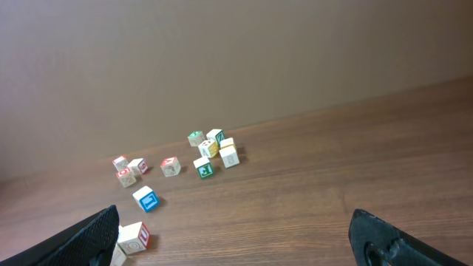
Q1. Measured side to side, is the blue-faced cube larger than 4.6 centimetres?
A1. No

